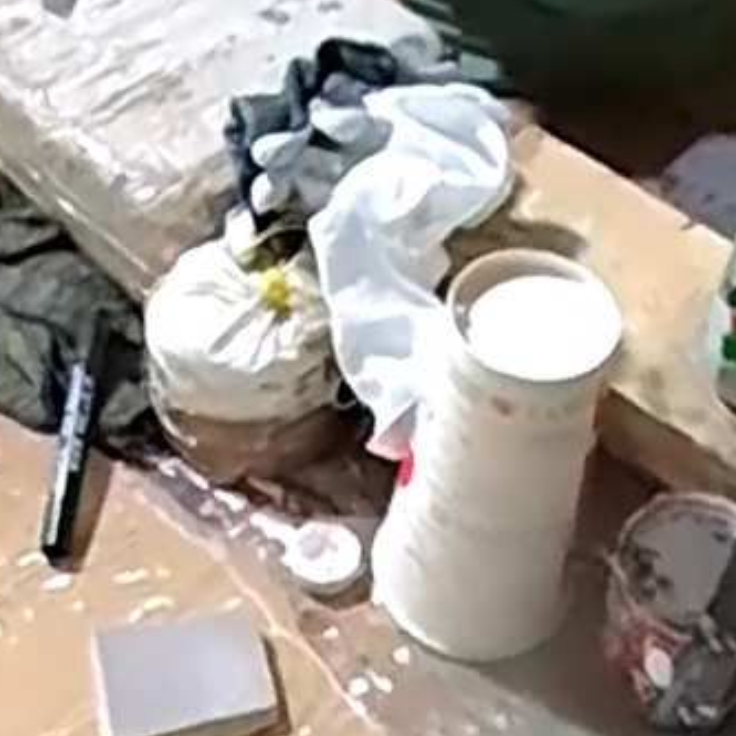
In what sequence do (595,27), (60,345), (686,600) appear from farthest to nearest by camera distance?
(595,27), (60,345), (686,600)

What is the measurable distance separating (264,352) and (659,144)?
0.343 m

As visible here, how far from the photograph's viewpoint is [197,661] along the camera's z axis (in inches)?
25.82

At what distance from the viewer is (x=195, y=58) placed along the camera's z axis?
784mm

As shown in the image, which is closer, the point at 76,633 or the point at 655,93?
the point at 76,633

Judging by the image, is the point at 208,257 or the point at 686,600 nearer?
the point at 686,600

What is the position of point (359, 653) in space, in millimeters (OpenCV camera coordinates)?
(-4, 119, 675)

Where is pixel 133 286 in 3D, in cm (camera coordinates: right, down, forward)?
(-11.5, -4.0, 76.0)

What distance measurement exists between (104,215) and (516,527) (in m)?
0.272

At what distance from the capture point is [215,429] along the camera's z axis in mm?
726

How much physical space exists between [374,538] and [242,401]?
86 mm

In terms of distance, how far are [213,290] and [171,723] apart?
0.588ft

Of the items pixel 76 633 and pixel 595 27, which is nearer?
pixel 76 633

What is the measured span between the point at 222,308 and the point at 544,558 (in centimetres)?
17.2

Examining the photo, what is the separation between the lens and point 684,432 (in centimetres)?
66.0

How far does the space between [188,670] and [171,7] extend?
1.164 ft

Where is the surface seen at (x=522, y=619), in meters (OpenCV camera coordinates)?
(0.063, 0.103, 0.661)

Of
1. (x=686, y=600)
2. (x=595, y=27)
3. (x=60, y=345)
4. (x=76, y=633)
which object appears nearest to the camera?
(x=686, y=600)

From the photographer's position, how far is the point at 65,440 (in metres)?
0.726

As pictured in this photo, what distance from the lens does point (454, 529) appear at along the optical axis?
24.60 inches

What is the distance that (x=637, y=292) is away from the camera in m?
0.720

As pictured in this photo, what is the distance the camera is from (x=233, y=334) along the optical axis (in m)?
0.668

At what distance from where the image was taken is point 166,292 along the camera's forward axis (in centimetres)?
69.9
